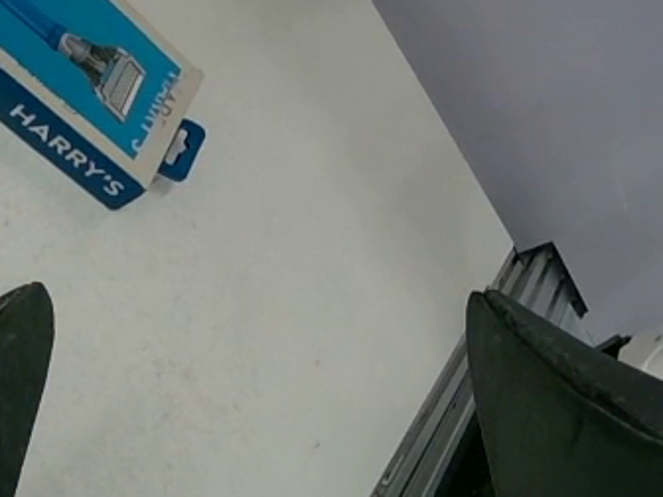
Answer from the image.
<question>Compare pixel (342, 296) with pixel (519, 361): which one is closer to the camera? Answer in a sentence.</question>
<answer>It looks like pixel (519, 361) is nearer.</answer>
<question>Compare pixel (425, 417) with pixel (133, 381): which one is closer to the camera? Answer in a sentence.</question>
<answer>It looks like pixel (133, 381) is nearer.</answer>
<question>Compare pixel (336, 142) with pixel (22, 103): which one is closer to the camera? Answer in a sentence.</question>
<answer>It looks like pixel (22, 103) is nearer.</answer>
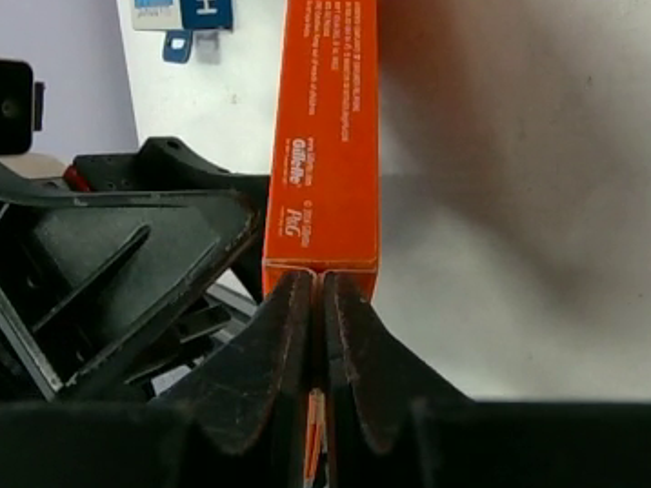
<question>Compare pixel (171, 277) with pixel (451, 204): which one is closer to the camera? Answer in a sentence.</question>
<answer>It looks like pixel (171, 277) is nearer.</answer>
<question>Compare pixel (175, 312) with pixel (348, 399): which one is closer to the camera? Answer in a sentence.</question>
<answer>It looks like pixel (348, 399) is nearer.</answer>
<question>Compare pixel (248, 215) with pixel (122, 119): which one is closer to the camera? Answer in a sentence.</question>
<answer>It looks like pixel (248, 215) is nearer.</answer>
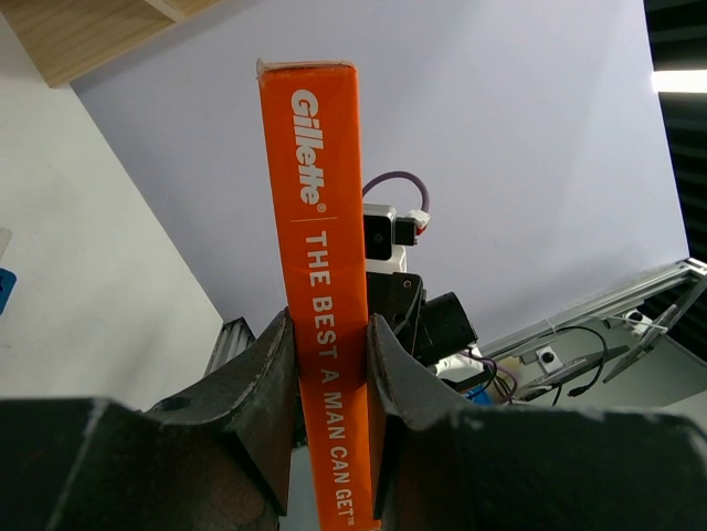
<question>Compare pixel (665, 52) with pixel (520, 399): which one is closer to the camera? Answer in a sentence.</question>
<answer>It looks like pixel (520, 399) is nearer.</answer>
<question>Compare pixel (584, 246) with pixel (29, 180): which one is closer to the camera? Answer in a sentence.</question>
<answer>It looks like pixel (29, 180) is nearer.</answer>
